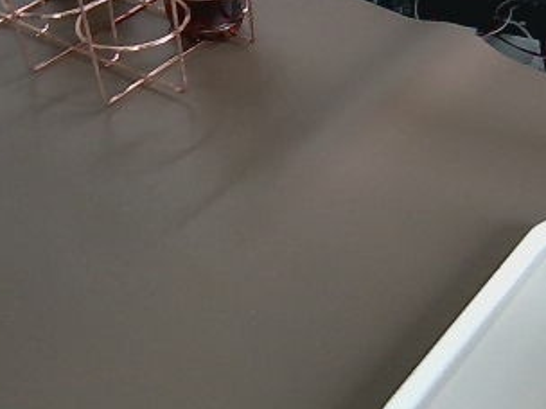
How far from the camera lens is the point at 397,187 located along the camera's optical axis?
57.2 centimetres

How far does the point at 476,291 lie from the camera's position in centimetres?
50.3

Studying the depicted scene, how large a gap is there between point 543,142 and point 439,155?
0.078 meters

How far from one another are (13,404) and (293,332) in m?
0.158

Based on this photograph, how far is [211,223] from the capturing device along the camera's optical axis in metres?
0.563

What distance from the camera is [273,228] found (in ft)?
1.819

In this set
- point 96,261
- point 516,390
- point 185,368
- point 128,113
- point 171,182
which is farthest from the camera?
point 128,113

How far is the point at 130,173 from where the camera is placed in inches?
23.86

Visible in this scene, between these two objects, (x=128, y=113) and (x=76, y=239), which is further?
(x=128, y=113)

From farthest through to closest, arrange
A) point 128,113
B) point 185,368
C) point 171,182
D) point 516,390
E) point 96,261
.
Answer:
1. point 128,113
2. point 171,182
3. point 96,261
4. point 185,368
5. point 516,390

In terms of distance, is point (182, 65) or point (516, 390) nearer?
point (516, 390)

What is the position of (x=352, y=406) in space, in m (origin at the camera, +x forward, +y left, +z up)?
(0.454, -0.044, -0.109)

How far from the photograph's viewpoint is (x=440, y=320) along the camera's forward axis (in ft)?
1.606

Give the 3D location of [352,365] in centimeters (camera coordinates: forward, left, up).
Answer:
(47.3, -4.5, -9.0)

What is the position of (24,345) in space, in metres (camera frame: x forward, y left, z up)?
(0.505, 0.144, -0.081)

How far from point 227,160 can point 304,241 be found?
0.100m

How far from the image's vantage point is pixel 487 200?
55.6 centimetres

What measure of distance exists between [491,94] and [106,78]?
0.313m

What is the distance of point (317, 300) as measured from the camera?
50.8 cm

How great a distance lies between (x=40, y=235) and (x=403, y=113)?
276mm

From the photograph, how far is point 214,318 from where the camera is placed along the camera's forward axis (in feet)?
1.660

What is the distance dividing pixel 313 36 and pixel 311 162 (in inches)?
6.49
